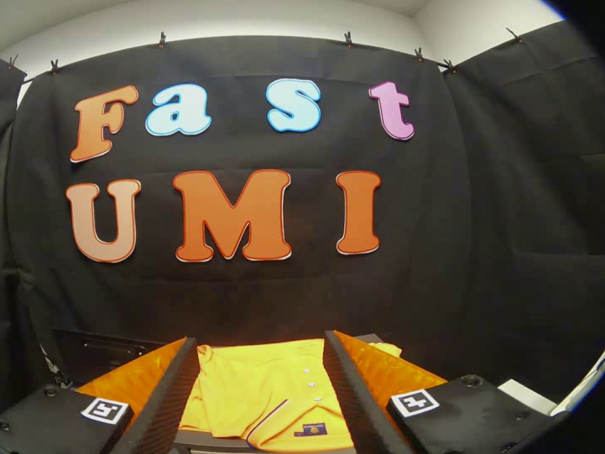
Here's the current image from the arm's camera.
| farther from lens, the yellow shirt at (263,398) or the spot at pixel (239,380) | the spot at pixel (239,380) |
